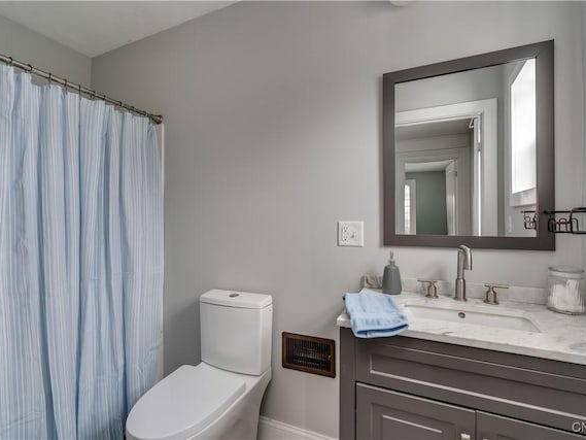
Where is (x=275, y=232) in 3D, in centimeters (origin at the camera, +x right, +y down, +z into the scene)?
(-10, 7, 161)

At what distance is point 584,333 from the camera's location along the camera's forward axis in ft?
2.94

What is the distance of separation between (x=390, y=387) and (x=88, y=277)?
1.46 meters

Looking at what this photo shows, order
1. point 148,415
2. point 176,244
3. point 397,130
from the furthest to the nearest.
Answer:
point 176,244
point 397,130
point 148,415

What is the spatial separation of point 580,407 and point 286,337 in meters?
1.14

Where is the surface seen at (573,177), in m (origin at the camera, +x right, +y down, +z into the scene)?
(1.08, -0.16, 1.14)

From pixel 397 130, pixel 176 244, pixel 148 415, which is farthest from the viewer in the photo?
pixel 176 244

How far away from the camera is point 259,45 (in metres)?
1.67

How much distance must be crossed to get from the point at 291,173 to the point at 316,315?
78 centimetres

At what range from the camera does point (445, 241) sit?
4.28 feet

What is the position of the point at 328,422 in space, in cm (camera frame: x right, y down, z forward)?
(18, 105, 148)

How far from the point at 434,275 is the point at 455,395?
21.2 inches

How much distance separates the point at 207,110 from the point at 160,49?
65cm

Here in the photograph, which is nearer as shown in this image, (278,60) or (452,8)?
(452,8)

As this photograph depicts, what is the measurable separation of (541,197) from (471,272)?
1.30 feet

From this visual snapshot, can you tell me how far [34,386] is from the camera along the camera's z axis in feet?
3.91

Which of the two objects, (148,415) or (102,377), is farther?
(102,377)

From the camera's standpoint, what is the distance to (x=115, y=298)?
5.01ft

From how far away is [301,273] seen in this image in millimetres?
1548

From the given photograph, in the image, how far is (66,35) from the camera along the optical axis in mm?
1975

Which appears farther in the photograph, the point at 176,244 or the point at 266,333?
the point at 176,244

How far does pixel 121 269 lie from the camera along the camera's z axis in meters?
1.58

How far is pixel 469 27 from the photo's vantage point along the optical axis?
127 centimetres
